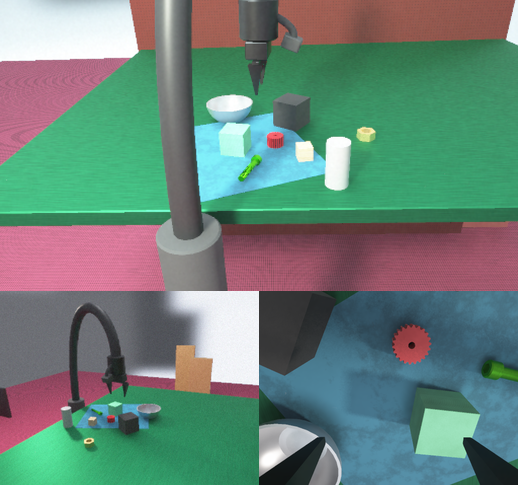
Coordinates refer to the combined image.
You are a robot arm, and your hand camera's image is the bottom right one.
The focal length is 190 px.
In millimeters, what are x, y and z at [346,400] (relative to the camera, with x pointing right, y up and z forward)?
(-46, -14, 208)

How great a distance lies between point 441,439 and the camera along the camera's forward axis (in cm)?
17.0

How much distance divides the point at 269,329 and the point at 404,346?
0.329ft

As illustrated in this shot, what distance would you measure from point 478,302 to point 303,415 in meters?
0.21

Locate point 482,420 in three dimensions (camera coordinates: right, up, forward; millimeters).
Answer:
(110, -38, 219)

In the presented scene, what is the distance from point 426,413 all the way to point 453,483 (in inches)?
6.19

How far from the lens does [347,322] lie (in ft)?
0.58

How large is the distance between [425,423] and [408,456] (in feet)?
0.30

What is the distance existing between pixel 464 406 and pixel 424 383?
0.158ft

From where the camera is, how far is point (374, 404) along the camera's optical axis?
8.25 inches

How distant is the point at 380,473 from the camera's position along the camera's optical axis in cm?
24.8

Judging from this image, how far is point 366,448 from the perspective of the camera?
0.761ft

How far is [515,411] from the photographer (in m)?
0.21

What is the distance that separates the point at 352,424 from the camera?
0.720 ft

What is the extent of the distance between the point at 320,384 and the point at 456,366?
14.4 centimetres

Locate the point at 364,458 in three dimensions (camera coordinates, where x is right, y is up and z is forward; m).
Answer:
(-0.030, -0.090, 0.238)

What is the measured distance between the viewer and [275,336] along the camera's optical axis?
12.4cm

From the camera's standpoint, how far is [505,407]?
0.21 meters
